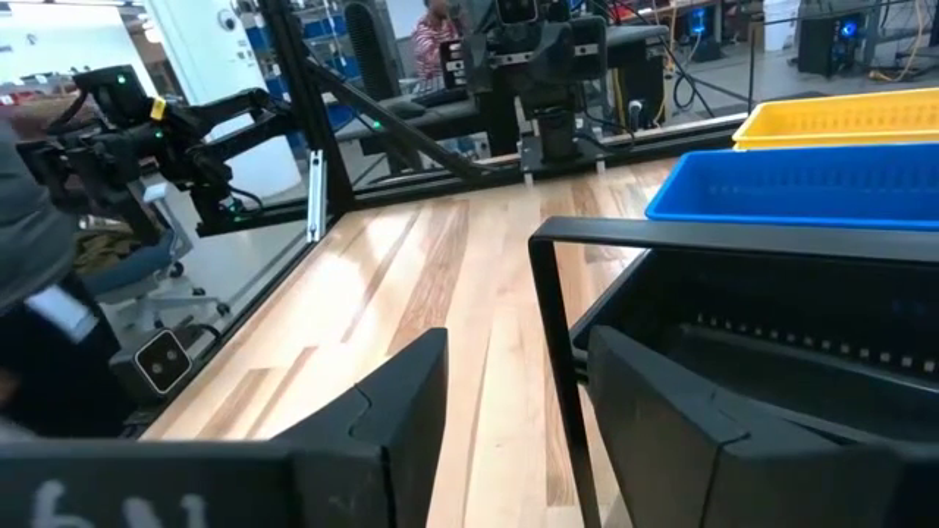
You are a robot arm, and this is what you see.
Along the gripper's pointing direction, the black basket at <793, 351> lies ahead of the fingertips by 101 mm.
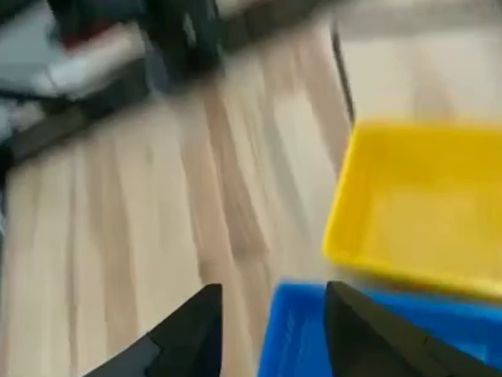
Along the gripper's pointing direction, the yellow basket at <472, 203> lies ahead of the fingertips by 191 mm.
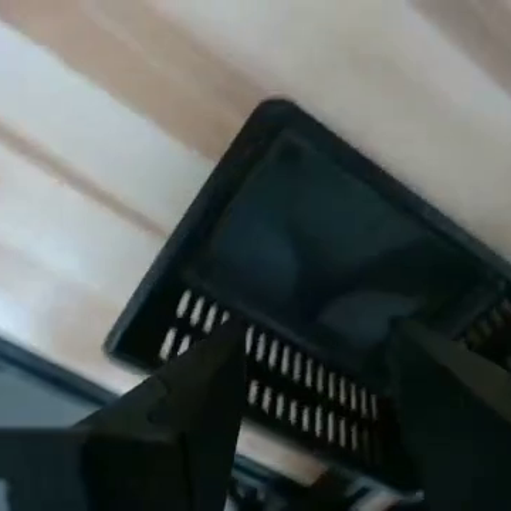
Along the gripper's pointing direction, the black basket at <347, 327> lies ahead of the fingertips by 92 mm.
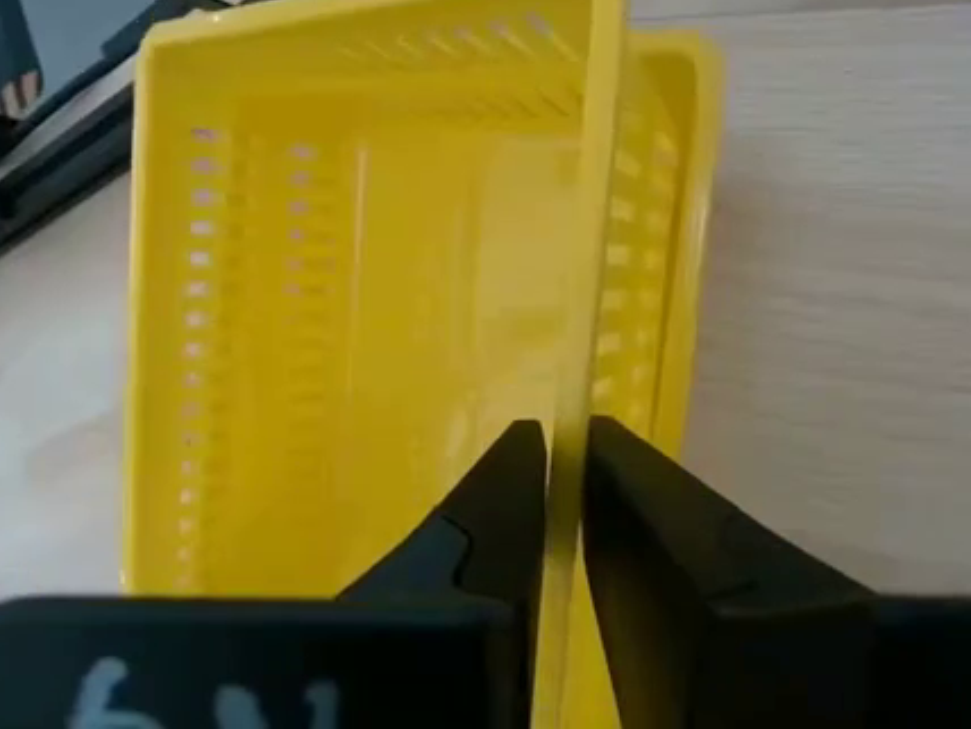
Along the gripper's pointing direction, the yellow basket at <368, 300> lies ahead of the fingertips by 91 mm.
